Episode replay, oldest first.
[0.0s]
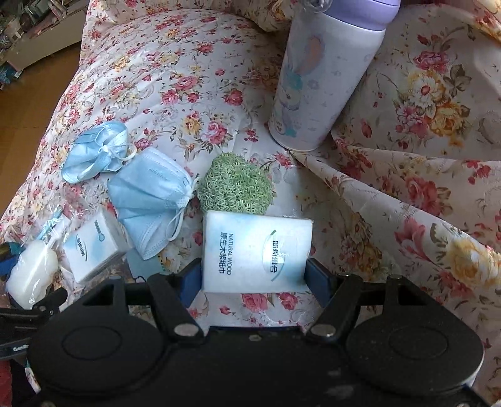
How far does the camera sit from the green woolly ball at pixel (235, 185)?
6.9 inches
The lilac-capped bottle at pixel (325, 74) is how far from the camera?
5.4 inches
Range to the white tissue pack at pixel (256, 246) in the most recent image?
5.1 inches
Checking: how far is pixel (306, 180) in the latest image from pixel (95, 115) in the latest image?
12.3 inches
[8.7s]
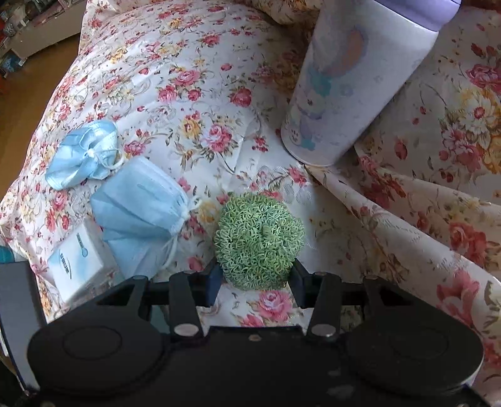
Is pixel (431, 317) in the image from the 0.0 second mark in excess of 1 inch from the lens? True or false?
True
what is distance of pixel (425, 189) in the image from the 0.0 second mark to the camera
4.3 inches
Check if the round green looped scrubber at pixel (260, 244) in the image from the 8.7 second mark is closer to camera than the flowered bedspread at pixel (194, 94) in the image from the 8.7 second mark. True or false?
True
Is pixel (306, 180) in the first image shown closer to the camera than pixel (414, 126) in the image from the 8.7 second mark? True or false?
False
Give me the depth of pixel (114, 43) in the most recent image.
10.4 inches
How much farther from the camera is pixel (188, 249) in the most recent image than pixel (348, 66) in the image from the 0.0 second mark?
2.4 inches
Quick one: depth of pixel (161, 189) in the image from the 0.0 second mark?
7.1 inches
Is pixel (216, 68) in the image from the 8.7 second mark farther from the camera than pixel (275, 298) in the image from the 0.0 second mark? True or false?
True
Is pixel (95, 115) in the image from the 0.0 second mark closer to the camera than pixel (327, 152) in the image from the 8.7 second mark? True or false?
False
